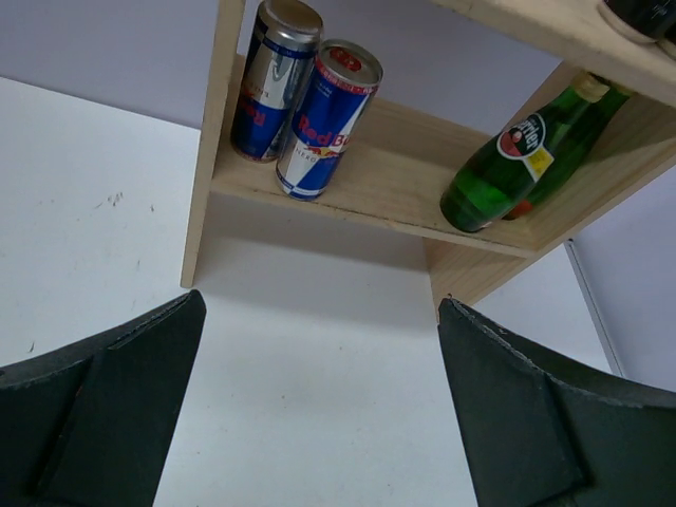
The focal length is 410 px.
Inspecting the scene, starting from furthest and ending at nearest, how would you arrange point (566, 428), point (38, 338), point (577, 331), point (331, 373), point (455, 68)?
point (577, 331) > point (455, 68) > point (331, 373) > point (38, 338) > point (566, 428)

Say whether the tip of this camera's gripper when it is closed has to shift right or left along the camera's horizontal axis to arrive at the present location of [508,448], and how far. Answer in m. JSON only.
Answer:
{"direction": "right", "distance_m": 0.044}

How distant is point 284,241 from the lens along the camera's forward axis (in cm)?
62.4

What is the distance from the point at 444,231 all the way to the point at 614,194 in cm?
16.7

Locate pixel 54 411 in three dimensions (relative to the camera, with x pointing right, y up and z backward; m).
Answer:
(-0.049, -0.027, -0.072)

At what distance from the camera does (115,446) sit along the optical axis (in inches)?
3.60

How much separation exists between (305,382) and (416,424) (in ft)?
0.529

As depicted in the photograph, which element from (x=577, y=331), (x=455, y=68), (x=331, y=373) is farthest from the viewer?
(x=577, y=331)

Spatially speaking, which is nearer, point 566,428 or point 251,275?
point 566,428

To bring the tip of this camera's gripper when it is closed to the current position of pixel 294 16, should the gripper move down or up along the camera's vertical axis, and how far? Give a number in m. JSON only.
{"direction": "up", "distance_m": 0.194}

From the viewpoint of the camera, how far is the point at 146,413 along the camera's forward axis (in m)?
0.106

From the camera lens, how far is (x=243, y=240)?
1.964 feet

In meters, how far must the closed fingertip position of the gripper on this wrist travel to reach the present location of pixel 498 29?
0.220

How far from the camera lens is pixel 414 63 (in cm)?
58.1

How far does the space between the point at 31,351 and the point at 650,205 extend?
1.035 m

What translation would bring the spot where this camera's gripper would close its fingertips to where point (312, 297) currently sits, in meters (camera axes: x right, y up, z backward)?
(-0.029, -0.041, -0.443)

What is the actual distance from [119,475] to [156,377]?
0.082ft

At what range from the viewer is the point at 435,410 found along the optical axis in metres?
0.571

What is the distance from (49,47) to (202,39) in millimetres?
211

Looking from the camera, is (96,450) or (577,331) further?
(577,331)

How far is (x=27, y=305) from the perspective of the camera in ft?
1.496

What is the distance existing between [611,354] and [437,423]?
449mm

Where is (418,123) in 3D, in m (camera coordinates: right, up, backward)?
(0.105, 0.170, -0.527)

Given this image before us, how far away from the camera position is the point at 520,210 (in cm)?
47.7

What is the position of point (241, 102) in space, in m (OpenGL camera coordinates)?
(-0.081, 0.131, -0.353)

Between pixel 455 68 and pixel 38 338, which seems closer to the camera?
pixel 38 338

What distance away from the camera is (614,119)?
408 millimetres
